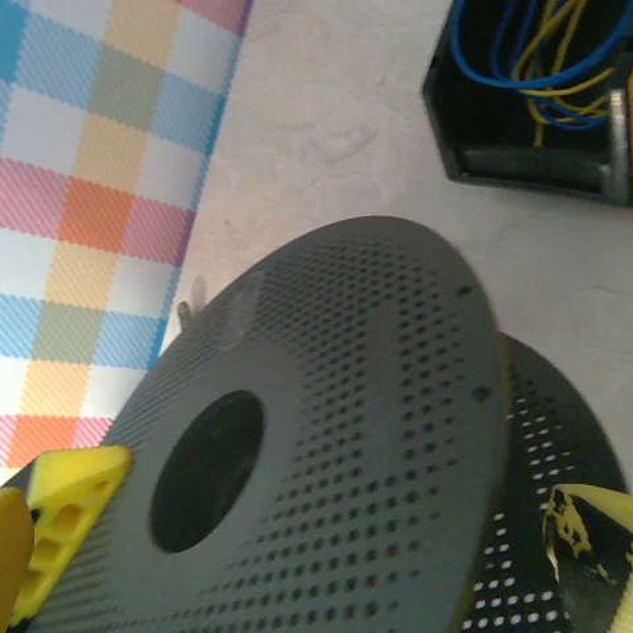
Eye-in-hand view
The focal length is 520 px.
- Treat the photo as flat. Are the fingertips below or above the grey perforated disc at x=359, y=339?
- below
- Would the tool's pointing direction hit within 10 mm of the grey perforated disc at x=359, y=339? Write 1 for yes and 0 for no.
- 0
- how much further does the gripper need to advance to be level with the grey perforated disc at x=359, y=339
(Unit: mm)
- 48 mm
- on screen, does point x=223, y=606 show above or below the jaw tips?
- below
